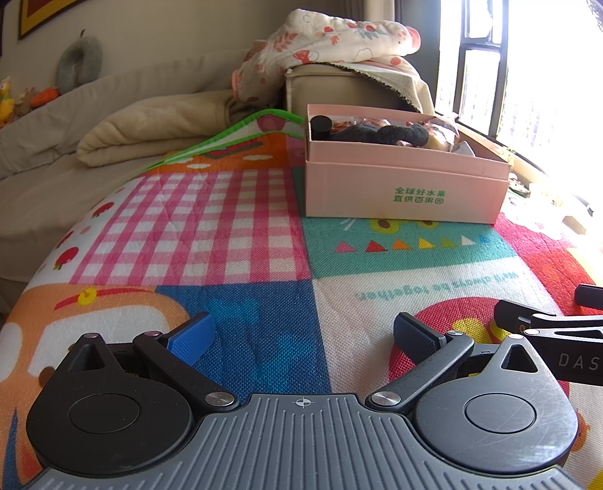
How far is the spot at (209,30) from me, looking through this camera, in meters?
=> 0.888 meters
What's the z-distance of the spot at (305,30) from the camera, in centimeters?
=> 42.6 centimeters
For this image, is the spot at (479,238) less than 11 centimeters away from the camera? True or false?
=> false
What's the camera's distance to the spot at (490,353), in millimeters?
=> 81 millimeters
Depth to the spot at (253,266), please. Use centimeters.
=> 19.4 centimeters
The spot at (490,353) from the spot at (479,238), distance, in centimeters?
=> 17.8 centimeters
